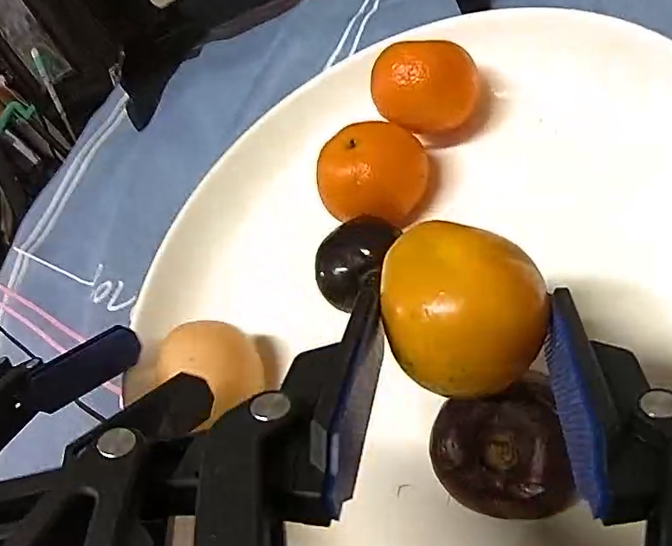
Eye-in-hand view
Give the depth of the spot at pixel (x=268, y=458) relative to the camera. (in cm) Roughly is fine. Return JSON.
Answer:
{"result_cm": 8}
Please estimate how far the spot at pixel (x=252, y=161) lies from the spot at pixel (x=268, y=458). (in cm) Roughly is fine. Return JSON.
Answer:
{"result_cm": 21}
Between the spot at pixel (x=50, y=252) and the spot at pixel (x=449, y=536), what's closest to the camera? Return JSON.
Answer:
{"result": "spot at pixel (x=449, y=536)"}
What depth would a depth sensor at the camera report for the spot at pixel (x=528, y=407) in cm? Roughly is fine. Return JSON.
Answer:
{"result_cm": 13}
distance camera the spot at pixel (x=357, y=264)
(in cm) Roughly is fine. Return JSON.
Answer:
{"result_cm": 18}
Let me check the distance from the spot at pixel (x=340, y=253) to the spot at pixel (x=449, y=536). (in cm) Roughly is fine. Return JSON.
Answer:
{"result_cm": 10}
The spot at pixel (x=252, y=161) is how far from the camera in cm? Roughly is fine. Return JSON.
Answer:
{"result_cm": 27}
